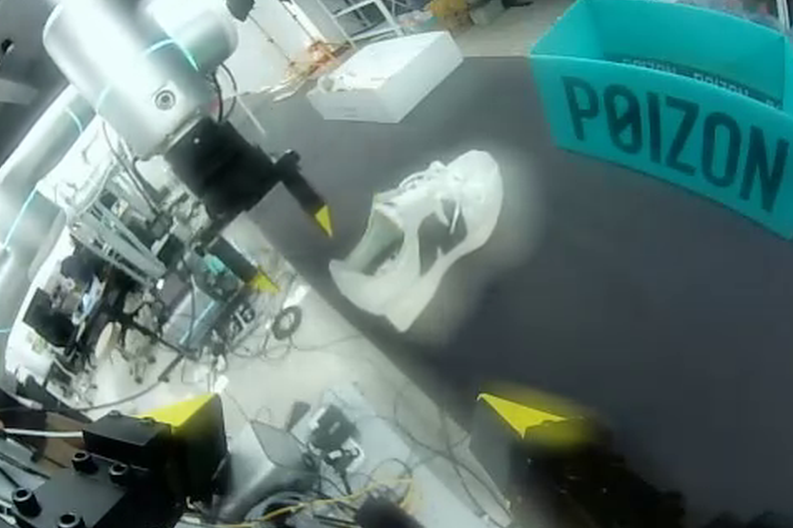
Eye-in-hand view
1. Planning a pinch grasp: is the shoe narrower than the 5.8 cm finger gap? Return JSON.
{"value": false}
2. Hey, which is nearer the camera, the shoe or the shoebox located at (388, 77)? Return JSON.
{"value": "shoe"}
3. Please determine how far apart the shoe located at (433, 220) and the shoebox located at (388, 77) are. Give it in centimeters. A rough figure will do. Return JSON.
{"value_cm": 48}
